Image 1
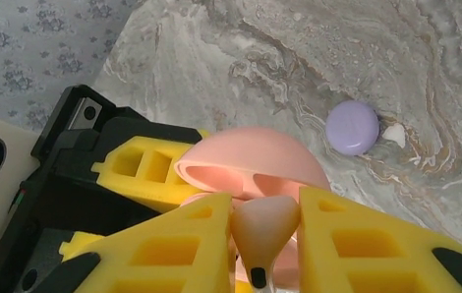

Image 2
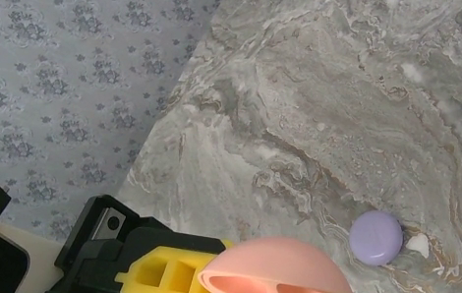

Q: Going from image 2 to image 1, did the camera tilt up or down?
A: down
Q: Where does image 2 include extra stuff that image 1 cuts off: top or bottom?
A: top
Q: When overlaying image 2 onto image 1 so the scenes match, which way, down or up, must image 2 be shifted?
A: up
